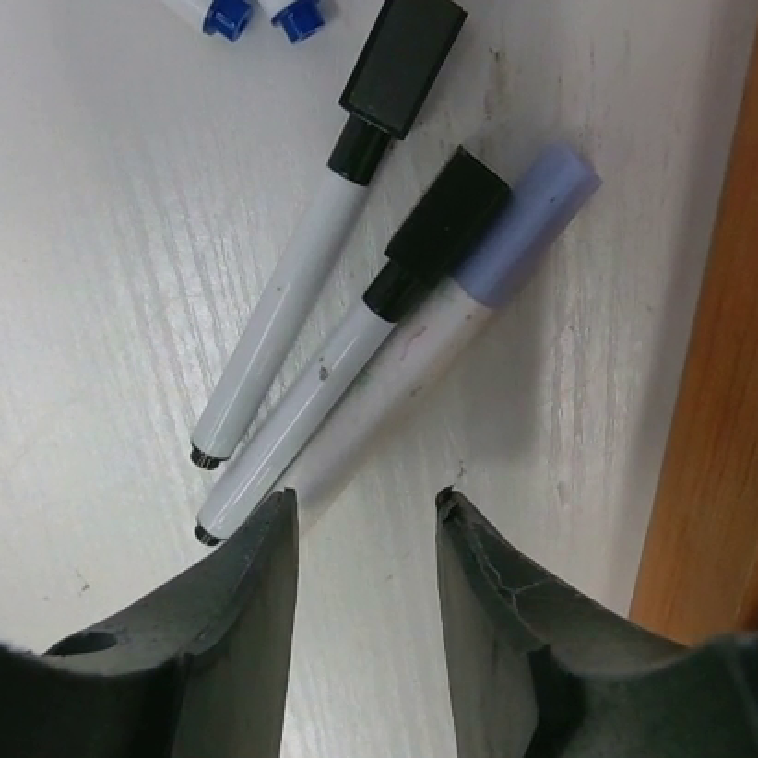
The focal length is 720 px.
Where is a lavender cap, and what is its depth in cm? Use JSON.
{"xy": [557, 185], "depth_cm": 13.0}
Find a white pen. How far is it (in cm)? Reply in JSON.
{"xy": [460, 205], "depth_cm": 13.1}
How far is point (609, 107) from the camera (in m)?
0.131
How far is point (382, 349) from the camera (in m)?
0.149
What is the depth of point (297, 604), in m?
0.186
